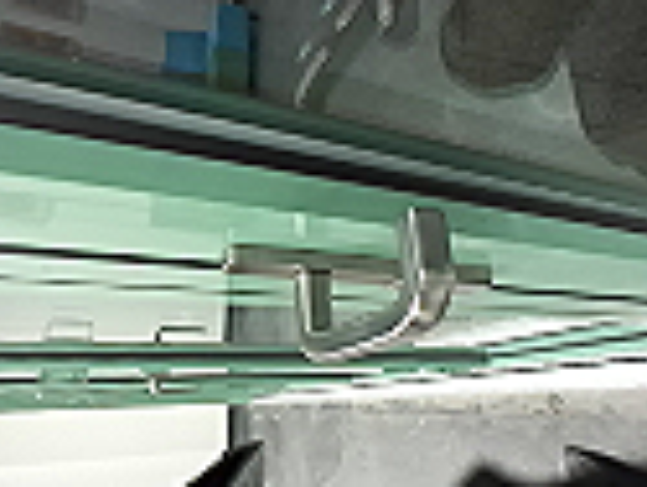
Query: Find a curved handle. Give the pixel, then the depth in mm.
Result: [427, 282], 205 mm
